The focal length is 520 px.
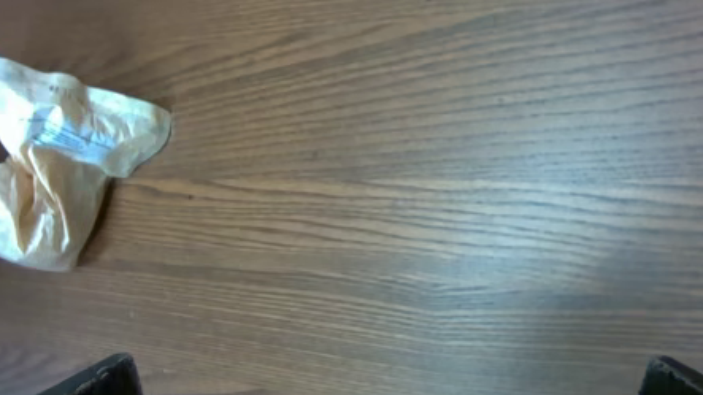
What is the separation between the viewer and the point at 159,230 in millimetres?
459

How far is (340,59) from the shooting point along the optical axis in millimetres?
404

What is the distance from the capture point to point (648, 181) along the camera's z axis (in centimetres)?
31.1

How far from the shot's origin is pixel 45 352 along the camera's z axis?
0.501 meters

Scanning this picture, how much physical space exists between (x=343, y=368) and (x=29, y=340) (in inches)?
12.91

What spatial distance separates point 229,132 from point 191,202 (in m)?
0.068

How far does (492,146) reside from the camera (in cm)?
35.1

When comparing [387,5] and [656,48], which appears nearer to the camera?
[656,48]

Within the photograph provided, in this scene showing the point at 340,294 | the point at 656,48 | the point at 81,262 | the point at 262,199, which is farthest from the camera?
the point at 81,262

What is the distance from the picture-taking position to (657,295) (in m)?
0.304

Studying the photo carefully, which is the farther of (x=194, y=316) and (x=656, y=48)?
(x=194, y=316)

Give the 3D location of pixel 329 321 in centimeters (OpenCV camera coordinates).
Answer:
(-1.6, 9.3, 38.9)

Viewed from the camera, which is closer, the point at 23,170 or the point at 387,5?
the point at 387,5

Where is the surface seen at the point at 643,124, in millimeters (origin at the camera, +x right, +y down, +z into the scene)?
(187, -47, 315)

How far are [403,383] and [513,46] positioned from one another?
24.9 cm

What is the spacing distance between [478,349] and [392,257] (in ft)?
0.285

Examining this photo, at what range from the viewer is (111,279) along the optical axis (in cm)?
47.6

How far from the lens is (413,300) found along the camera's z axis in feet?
1.196

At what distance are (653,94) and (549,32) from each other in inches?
3.11

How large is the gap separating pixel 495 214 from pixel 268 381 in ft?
0.711

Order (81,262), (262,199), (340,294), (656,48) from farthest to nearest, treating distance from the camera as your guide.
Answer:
(81,262) → (262,199) → (340,294) → (656,48)

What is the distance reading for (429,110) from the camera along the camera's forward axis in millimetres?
372

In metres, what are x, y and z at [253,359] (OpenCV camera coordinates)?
(-0.076, 0.127, 0.412)
